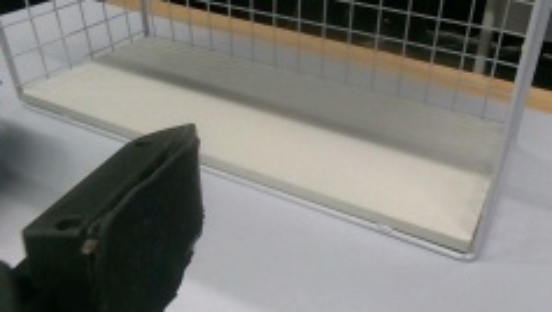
Operator: Which lies at a shorter distance from the camera: the table at (264, 38) or the surface at (383, 238)?
Robot: The surface at (383, 238) is in front.
Operator: Which lies at a shorter distance from the camera: the surface at (115, 175) or the surface at (57, 194)?
Robot: The surface at (115, 175) is in front.
Operator: Which lies at a shorter distance from the camera: the surface at (306, 157) or the surface at (280, 301)?
Robot: The surface at (280, 301) is in front.
Operator: Which lies at a shorter distance from the camera: the surface at (299, 101) or the surface at (12, 199)?
Robot: The surface at (12, 199) is in front.
